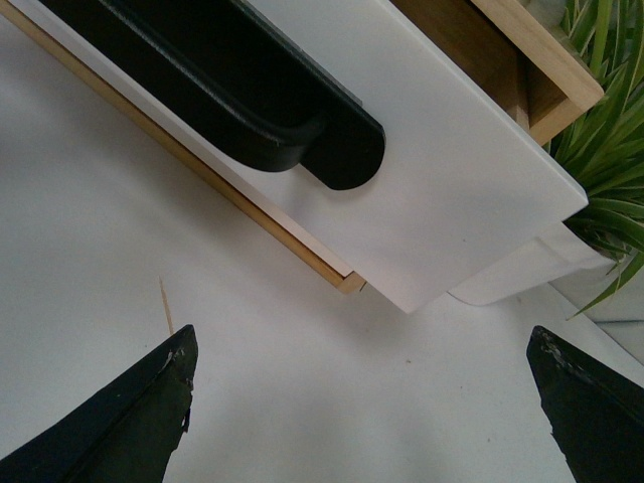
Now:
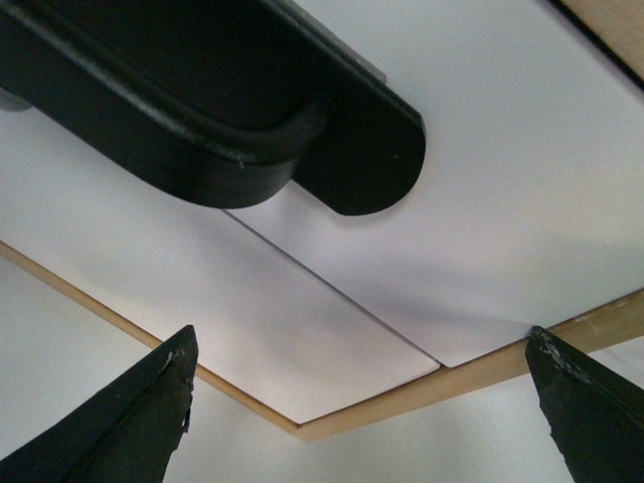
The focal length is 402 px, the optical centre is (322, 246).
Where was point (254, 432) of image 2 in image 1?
[316, 282]
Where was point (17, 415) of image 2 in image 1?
[191, 238]
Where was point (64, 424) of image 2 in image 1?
on the gripper
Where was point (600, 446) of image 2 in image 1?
on the gripper
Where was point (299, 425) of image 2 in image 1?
[345, 279]
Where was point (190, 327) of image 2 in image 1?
on the gripper
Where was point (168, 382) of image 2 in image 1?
on the gripper
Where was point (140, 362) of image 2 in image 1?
on the gripper
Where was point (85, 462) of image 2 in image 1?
on the gripper
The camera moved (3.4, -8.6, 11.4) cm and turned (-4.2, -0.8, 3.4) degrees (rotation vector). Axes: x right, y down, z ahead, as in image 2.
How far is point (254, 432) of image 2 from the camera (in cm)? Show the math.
In image 1: (316, 282)
Lens distortion: small
Corrected for the turn = (316, 282) rotated by (4.2, 0.8, -3.4) degrees = (323, 253)
Parallax in y = 253 − 432 = -179 px
Pixels from centre = 253 − 246 = 7 px
Depth = (focal length × move down − pixels from centre × move ahead) / parallax = (402 × (-8.6) − 7 × 11.4) / (-179) = (-3457.2 − 79.8) / (-179) = -3537 / (-179) = 19.8 cm
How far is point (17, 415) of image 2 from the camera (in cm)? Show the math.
In image 1: (191, 238)
Lens distortion: small
Corrected for the turn = (191, 238) rotated by (4.2, 0.8, -3.4) degrees = (196, 216)
Parallax in y = 216 − 415 = -199 px
Pixels from centre = 216 − 246 = -30 px
Depth = (focal length × move down − pixels from centre × move ahead) / parallax = (402 × (-8.6) − (-30) × 11.4) / (-199) = (-3457.2 − (-342)) / (-199) = -3115.2 / (-199) = 15.7 cm
